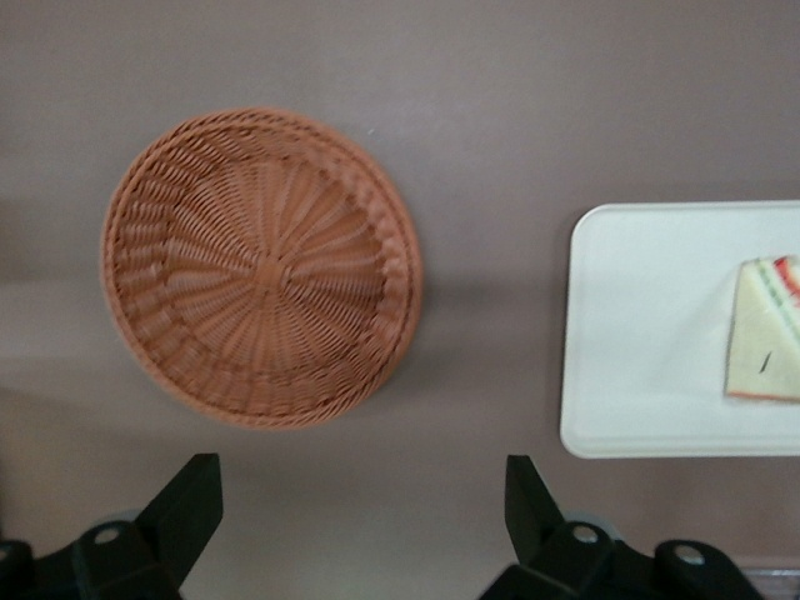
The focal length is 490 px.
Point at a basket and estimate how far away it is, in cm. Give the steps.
Position in the image: (263, 269)
Edges: (101, 269), (421, 269)
Apparent size = 421 - 101 = 320 px
Actual size ≈ 28.9 cm
Depth = focal length · actual size / apparent size = 490 · 28.9 / 320 = 44.3 cm
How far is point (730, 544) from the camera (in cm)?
54.7
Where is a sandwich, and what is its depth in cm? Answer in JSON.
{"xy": [765, 331], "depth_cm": 48.6}
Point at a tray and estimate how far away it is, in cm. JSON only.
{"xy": [638, 325], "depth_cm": 48.9}
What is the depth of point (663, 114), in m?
0.444
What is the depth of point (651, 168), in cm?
45.5
